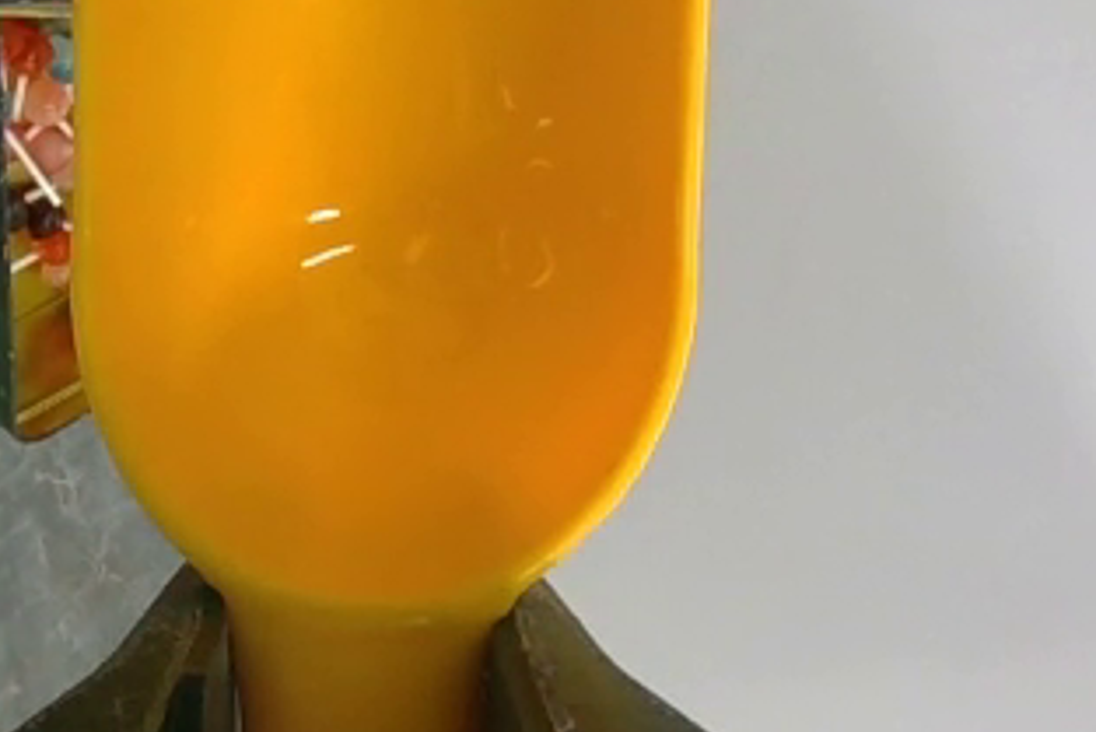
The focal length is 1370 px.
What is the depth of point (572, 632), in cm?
11.4
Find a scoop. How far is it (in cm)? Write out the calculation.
Pixel: (390, 57)
Endpoints: (82, 371), (681, 371)
Size in pixels = 681 − 82 = 599 px
True size ≈ 5.3 cm
Depth = focal length × true size / size in pixels = 1370 × 5.3 / 599 = 12.1 cm
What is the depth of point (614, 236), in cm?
11.7
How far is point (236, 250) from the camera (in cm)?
11.5
